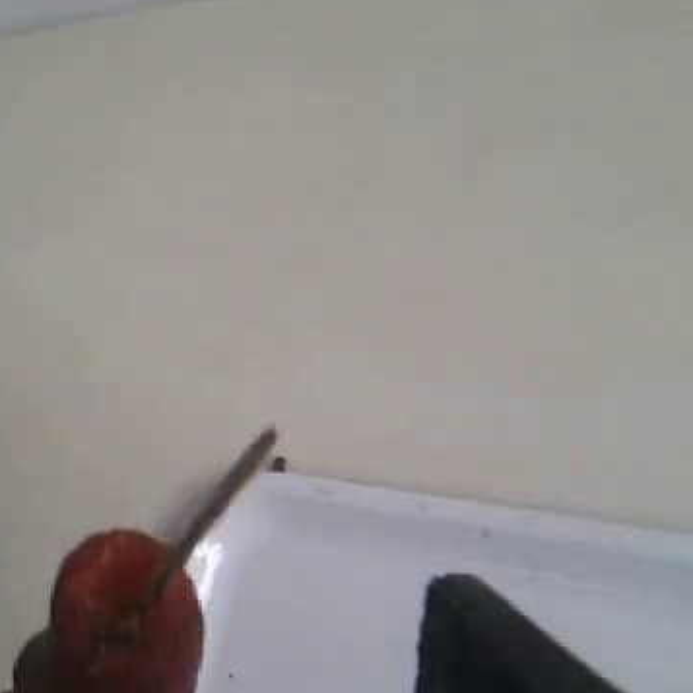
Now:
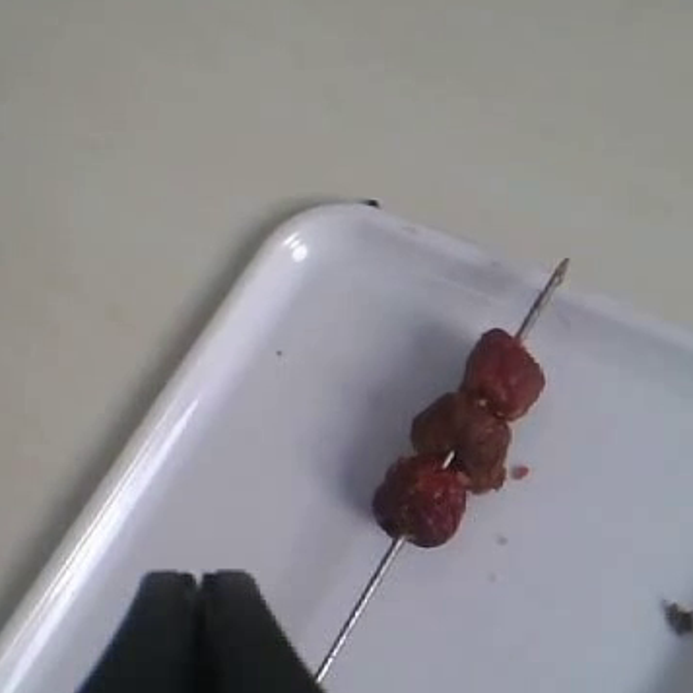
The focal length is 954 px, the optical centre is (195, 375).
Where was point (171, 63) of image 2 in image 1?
[37, 362]
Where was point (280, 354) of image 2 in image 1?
[233, 676]
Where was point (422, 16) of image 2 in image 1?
[265, 235]
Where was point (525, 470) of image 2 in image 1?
out of view
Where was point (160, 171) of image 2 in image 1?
[54, 487]
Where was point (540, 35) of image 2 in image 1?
[390, 218]
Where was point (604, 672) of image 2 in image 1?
out of view
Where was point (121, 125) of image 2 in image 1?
[4, 445]
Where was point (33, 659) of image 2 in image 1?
out of view
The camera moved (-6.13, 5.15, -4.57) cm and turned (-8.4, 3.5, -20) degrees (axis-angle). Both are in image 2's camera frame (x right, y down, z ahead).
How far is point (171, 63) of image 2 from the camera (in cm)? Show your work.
In image 1: (37, 362)
Lens distortion: small
Corrected for the turn = (37, 362) rotated by (8.4, -3.5, 20) degrees = (13, 157)
Disparity in x = 13 - 171 = -158 px
Pixels from centre = 13 - 195 = -182 px
Depth = (focal length * move right - pixels from centre * move ahead) / disparity = (954 * (-6.13) - (-182) * (-4.57)) / (-158) = (-5848.02 - 831.74) / (-158) = -6679.76 / (-158) = 42.3 cm
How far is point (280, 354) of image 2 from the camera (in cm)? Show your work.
In image 1: (233, 676)
Lens distortion: small
Corrected for the turn = (233, 676) rotated by (8.4, -3.5, 20) degrees = (97, 516)
Disparity in x = 97 - 280 = -183 px
Pixels from centre = 97 - 195 = -98 px
Depth = (focal length * move right - pixels from centre * move ahead) / disparity = (954 * (-6.13) - (-98) * (-4.57)) / (-183) = (-5848.02 - 447.86) / (-183) = -6295.88 / (-183) = 34.4 cm
